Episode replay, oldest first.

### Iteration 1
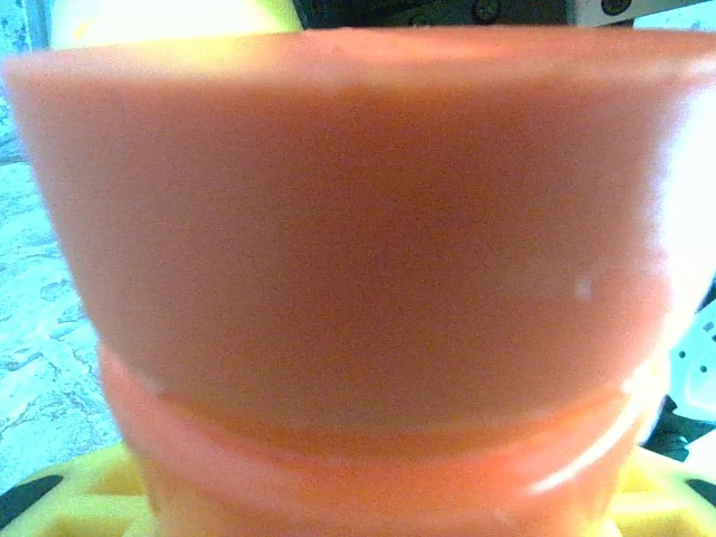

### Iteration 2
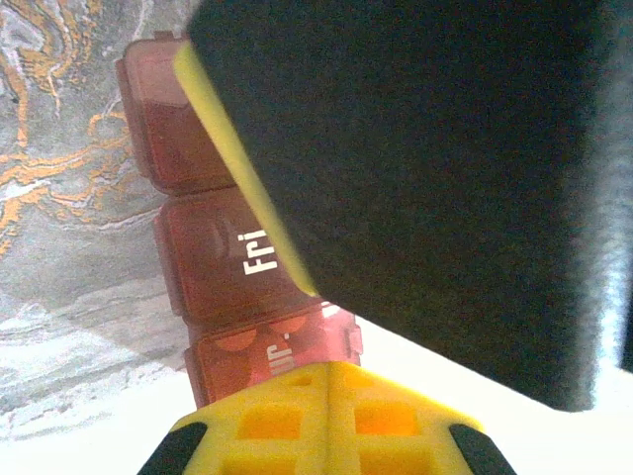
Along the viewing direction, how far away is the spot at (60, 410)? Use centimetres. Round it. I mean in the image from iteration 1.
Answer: 34
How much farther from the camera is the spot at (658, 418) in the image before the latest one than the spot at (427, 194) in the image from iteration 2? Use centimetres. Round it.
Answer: 34
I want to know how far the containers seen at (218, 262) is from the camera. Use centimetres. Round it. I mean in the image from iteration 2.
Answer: 8
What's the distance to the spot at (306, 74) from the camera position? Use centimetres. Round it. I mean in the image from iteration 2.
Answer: 3
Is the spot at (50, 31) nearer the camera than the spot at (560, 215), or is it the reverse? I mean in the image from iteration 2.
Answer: spot at (560, 215)
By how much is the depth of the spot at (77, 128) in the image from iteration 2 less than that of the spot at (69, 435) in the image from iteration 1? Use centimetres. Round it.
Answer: 25
